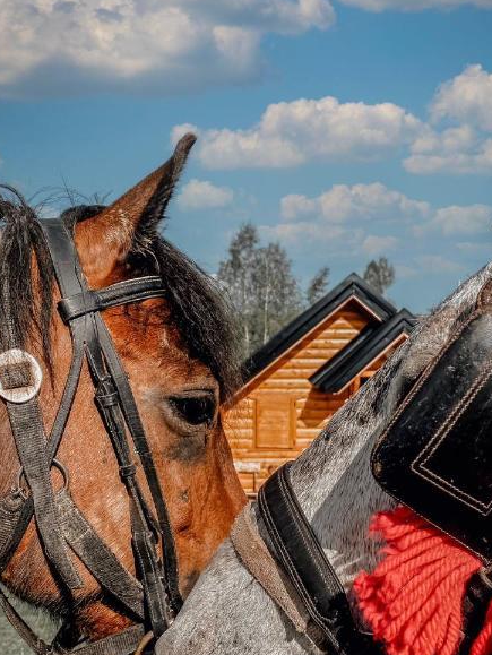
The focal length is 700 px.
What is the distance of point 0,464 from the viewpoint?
6.75 ft

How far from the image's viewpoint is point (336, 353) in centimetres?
1492

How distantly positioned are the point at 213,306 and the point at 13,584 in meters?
1.09

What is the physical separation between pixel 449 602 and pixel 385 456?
267mm

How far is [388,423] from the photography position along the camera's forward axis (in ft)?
3.83

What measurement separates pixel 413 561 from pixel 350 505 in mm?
211

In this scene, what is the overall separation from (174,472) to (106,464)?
242 mm

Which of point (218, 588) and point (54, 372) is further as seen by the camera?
point (54, 372)

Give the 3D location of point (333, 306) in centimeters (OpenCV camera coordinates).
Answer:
(184, -44, 1476)

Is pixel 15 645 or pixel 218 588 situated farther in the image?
pixel 15 645

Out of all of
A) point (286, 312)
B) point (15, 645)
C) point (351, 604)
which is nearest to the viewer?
point (351, 604)

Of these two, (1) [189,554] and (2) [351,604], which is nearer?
(2) [351,604]

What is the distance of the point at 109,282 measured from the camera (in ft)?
7.47

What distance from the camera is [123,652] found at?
223cm

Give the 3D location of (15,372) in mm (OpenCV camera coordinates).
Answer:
(-652, 132, 2035)

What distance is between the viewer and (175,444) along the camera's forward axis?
2268 mm

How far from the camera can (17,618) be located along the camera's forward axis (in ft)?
7.79

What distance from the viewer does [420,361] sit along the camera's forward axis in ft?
3.96

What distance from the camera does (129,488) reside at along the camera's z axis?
2.13m

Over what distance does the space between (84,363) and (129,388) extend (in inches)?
6.0

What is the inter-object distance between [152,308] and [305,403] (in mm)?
12871

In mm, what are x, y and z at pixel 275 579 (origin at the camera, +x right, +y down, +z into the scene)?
(59, 514, 1385)

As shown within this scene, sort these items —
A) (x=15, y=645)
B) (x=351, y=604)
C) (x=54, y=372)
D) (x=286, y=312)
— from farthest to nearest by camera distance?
(x=286, y=312), (x=15, y=645), (x=54, y=372), (x=351, y=604)
